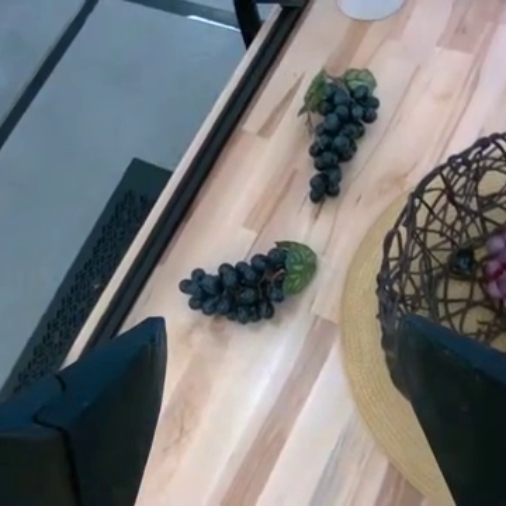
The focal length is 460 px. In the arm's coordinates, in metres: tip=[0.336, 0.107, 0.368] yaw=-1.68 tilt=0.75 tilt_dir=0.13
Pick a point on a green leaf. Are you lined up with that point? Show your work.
Green leaf: pixel (301, 257)
Spot straight below the gripper: (332, 413)
Error right in the image ≈ -0.019 m
Error up in the image ≈ 0.151 m
Image right, in the arm's axes = (cos(yaw), sin(yaw)) = (cos(-1.68), sin(-1.68)) = (-0.109, -0.994)
Image up, in the arm's axes = (-sin(yaw), cos(yaw)) = (0.994, -0.109)
Move = error right · image right + error up · image up = -0.019 · (-0.109, -0.994) + 0.151 · (0.994, -0.109) = (0.152, 0.002) m
New position = tip + move = (0.336, 0.107) + (0.152, 0.002) = (0.488, 0.109) m
Length of the move = √(0.152² + 0.002²) = 0.152 m
Lined up (within 0.02 m)? 0.152 ≥ 0.02, so no
